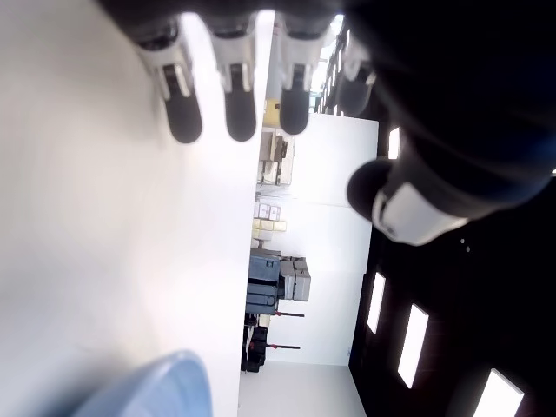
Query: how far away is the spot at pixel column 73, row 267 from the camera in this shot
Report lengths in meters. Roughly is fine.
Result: 0.07m
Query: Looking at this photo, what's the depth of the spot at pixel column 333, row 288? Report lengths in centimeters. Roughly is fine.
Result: 417cm
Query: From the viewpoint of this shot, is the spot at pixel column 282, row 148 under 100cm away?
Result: no
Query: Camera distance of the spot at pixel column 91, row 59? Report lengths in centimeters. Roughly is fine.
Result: 7cm
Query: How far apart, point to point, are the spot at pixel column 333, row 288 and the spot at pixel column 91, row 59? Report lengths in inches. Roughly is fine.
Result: 168in
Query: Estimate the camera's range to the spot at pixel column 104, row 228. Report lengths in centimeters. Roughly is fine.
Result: 9cm
